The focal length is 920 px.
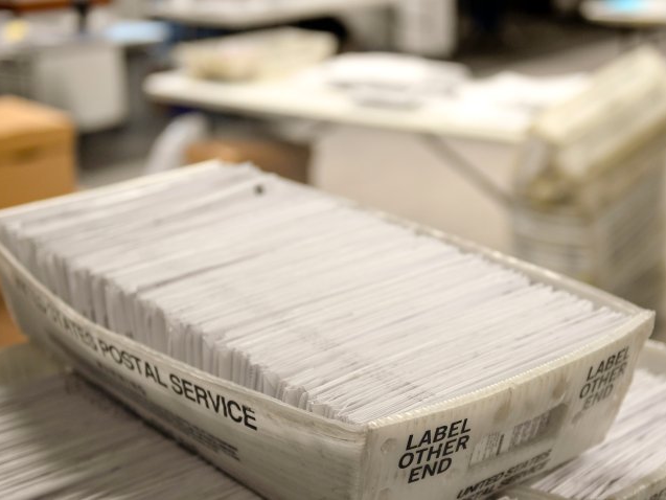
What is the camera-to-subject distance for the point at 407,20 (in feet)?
26.2

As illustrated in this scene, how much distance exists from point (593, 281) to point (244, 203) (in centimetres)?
180

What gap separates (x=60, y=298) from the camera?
987mm

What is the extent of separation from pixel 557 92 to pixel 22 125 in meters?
1.77

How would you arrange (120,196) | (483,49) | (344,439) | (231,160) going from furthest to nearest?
1. (483,49)
2. (231,160)
3. (120,196)
4. (344,439)

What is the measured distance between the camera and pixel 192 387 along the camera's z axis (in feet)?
2.63

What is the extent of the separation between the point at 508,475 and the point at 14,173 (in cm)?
244

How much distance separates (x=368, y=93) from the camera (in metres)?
3.16

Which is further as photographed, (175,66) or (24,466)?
(175,66)

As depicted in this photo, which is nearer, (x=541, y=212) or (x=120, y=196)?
(x=120, y=196)

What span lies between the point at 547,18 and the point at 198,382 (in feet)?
32.7

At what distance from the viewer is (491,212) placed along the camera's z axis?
448 cm

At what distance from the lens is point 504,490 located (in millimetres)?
856

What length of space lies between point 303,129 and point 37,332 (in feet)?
16.5

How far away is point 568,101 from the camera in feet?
8.66

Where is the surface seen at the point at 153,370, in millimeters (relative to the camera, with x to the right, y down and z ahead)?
(-164, 110, 840)

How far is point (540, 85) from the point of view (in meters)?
3.18

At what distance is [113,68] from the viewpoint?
5.50 metres

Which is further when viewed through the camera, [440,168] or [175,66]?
[175,66]

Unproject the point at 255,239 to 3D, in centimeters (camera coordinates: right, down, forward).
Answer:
(-9, -1, 105)

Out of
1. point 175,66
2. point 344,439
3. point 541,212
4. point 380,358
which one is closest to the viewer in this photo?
point 344,439

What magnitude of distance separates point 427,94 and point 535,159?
28.7 inches

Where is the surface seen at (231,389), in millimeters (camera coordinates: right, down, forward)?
(-83, 115, 755)
